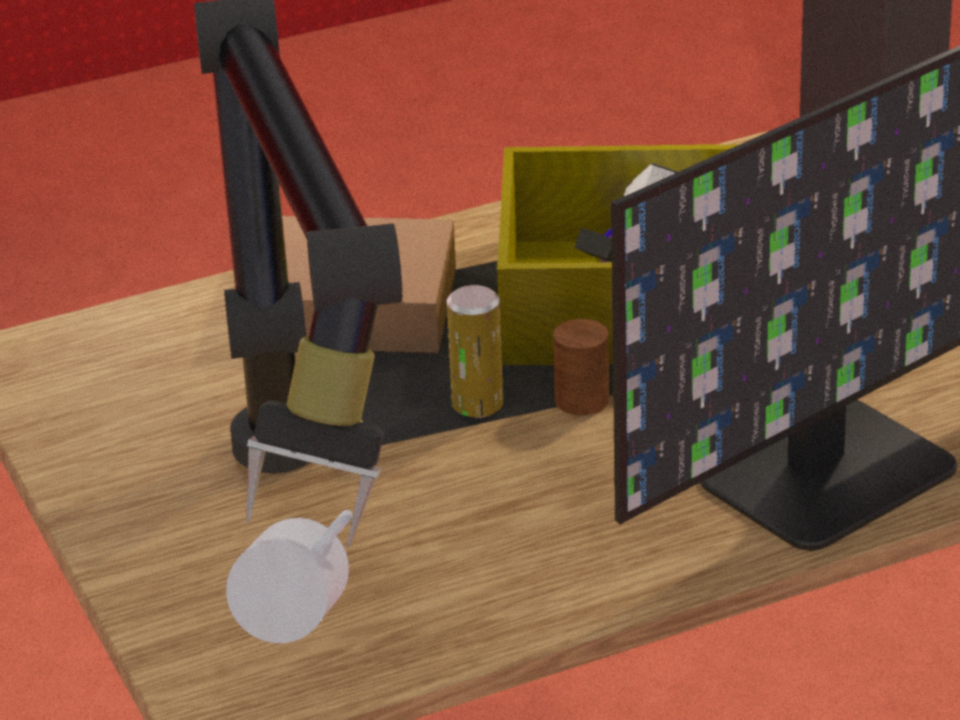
3D distance between the mug at [289, 579] and the block at [594, 244] (feet) = 2.3
estimated depth of the block at [594, 244] (feet) = 9.9
line length the can at [475, 351] to the monitor at [791, 312] (feet) = 1.2
